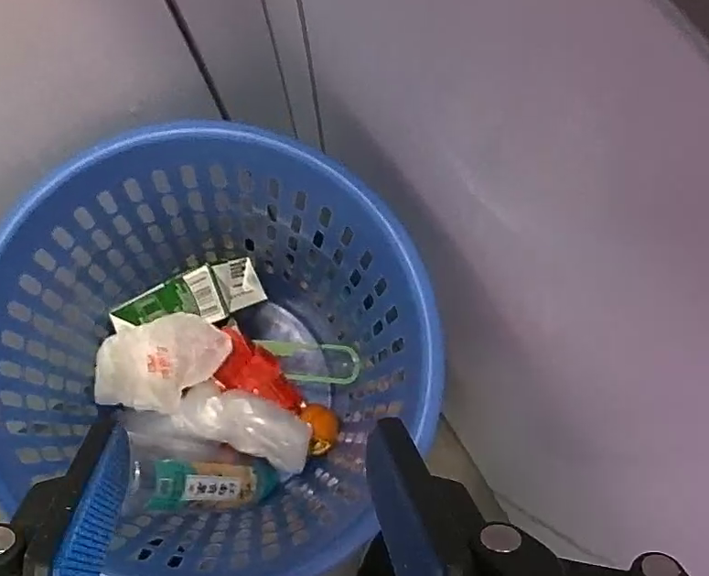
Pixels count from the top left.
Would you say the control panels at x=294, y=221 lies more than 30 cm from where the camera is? I can't spot any control panels.
